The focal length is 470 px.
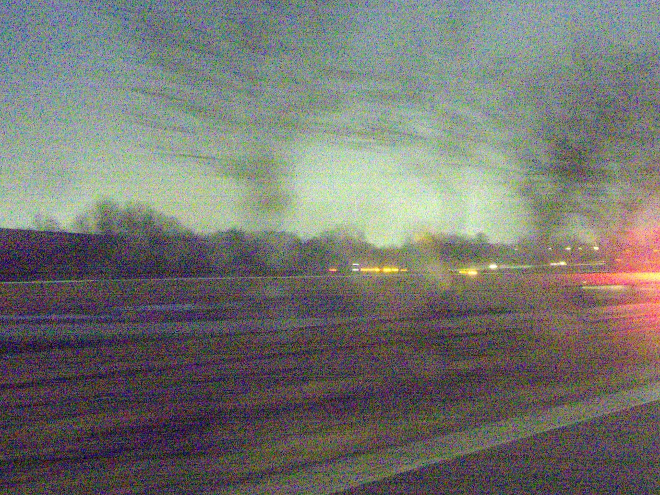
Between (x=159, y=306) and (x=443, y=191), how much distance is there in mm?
8963

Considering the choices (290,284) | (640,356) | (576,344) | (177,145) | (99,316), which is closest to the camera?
(99,316)

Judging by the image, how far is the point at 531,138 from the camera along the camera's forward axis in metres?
13.7

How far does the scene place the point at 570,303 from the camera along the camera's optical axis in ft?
19.6

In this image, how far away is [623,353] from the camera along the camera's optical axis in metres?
6.63

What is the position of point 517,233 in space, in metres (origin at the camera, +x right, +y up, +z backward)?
(5.37, 0.41, -13.68)

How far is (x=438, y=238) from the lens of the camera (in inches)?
453

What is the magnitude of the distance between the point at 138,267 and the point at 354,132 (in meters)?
51.1

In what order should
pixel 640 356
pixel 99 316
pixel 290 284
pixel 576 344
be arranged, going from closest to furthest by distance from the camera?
pixel 99 316 < pixel 290 284 < pixel 640 356 < pixel 576 344

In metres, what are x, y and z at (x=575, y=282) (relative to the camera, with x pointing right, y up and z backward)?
(3.18, -0.43, -6.19)

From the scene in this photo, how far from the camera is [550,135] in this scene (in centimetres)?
1437

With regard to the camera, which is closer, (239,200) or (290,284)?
(290,284)

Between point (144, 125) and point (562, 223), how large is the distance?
11.3 meters

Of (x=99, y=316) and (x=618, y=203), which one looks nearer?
(x=99, y=316)

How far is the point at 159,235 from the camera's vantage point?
5383 cm

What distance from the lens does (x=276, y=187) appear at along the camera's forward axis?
8182 mm

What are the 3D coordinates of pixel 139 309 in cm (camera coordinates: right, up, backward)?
(-140, -43, -343)

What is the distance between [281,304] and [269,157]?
452 centimetres

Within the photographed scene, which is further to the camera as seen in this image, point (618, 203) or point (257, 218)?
point (618, 203)

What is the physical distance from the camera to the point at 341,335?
715 inches

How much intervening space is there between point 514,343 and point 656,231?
15373 mm

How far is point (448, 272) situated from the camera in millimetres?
5086

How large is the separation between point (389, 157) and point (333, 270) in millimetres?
8026
